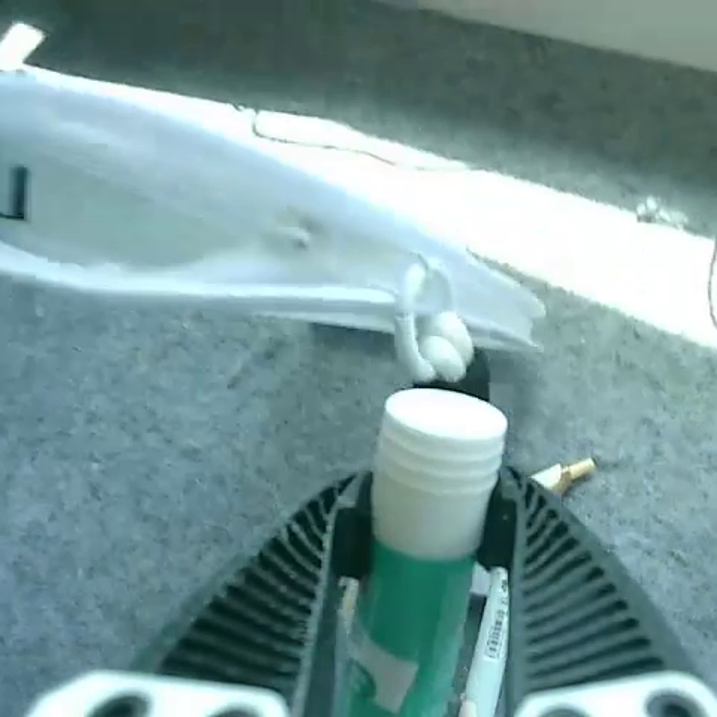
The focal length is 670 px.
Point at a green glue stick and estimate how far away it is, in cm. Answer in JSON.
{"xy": [439, 447], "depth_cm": 11.0}
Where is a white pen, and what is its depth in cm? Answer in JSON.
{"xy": [487, 671], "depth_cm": 23.9}
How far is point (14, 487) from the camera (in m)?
0.33
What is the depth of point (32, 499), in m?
0.32
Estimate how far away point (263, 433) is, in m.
0.33
